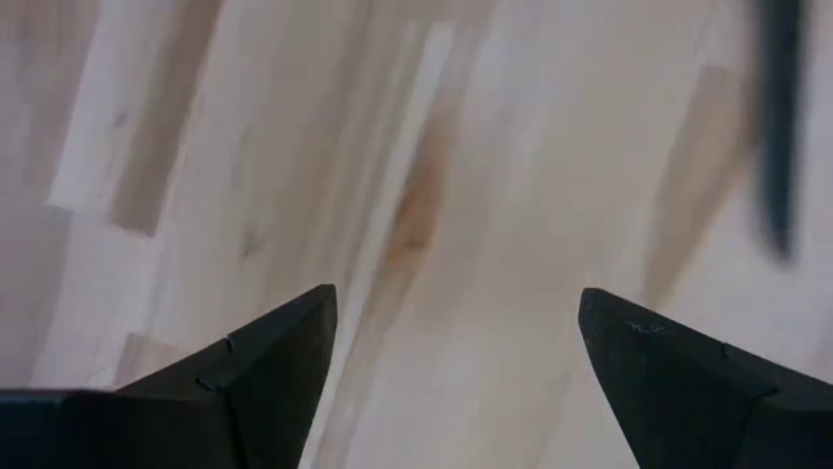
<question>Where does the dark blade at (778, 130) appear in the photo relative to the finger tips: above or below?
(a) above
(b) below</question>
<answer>(a)</answer>
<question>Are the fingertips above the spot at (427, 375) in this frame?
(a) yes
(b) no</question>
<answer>(a)</answer>
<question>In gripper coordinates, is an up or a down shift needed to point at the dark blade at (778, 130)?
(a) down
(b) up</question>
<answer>(b)</answer>
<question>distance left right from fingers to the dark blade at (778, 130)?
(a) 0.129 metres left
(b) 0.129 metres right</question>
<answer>(b)</answer>
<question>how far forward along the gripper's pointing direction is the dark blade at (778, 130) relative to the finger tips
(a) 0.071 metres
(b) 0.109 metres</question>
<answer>(a)</answer>
